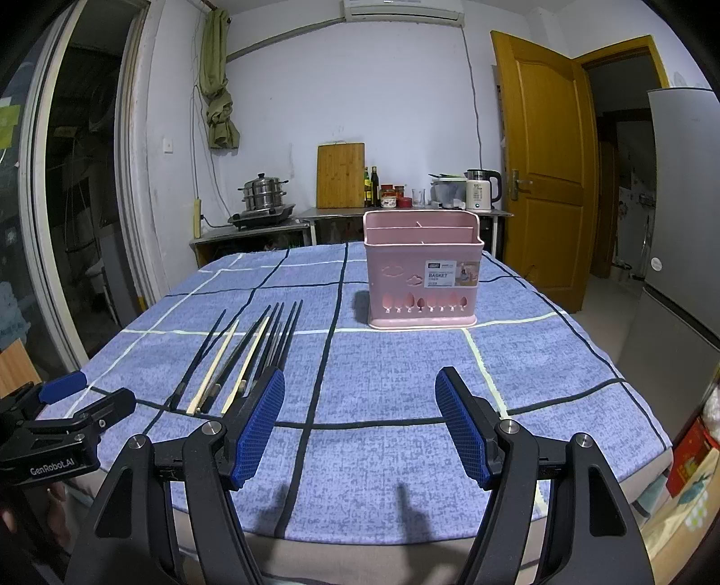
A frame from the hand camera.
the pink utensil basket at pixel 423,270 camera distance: 32 centimetres
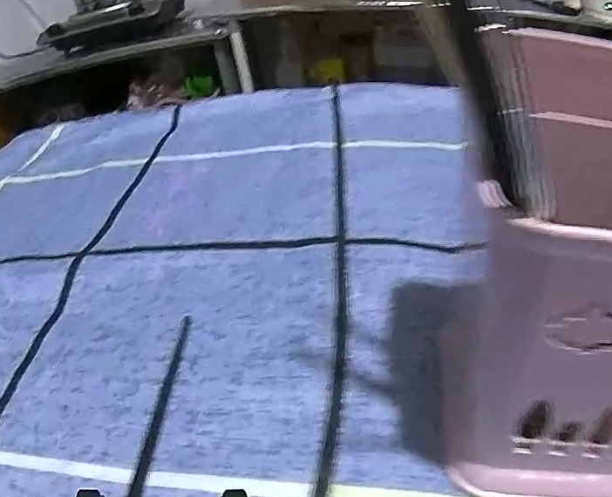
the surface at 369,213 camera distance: 33 centimetres
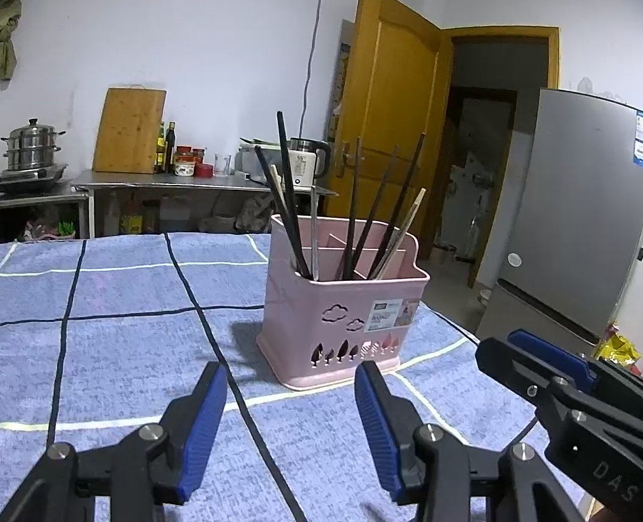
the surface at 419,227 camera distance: 218 centimetres
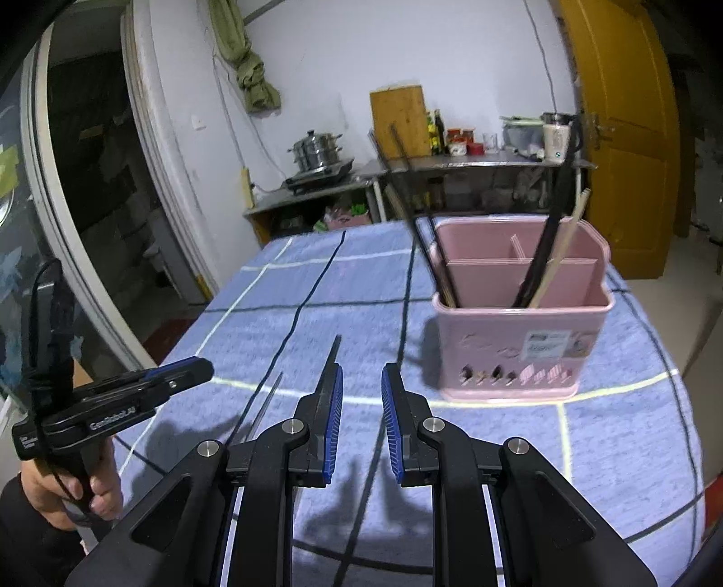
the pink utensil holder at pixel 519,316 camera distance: 17 centimetres
